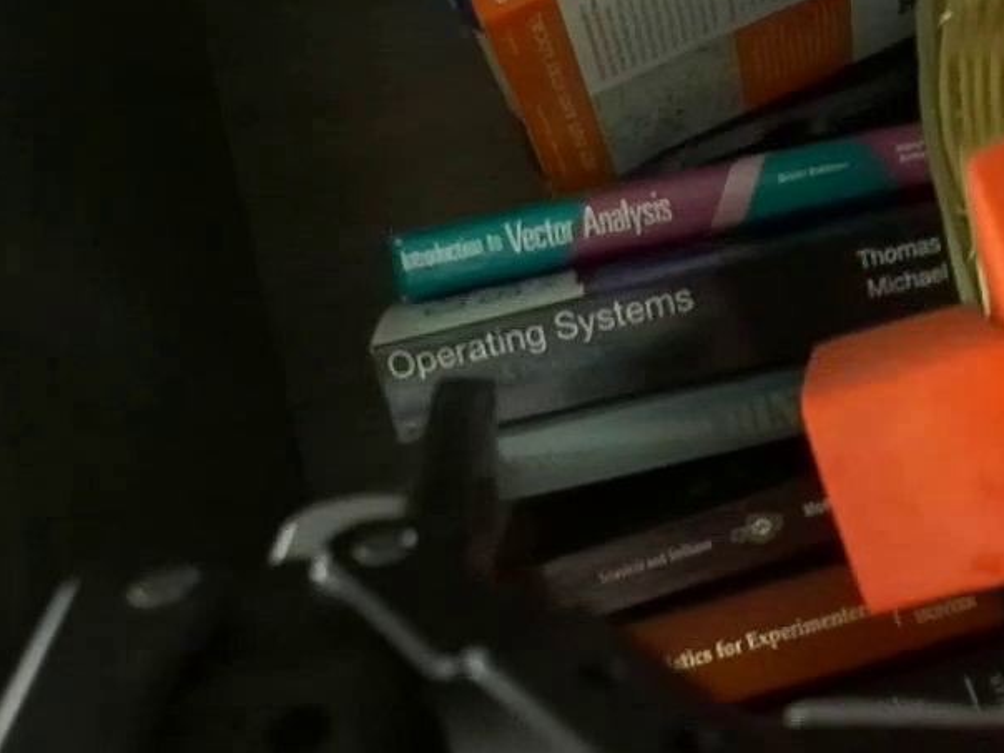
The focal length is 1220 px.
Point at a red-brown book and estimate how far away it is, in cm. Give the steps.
Pixel: (785, 634)
Edge pixels: (830, 566), (859, 667)
Size in the image = √((859 - 830)² + (667 - 566)²) = 105 px
Actual size ≈ 3.1 cm
Depth = focal length × actual size / size in the image = 1220 × 3.1 / 105 = 36.0 cm
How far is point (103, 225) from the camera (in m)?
0.448
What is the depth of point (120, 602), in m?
0.103
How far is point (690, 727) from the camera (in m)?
0.085
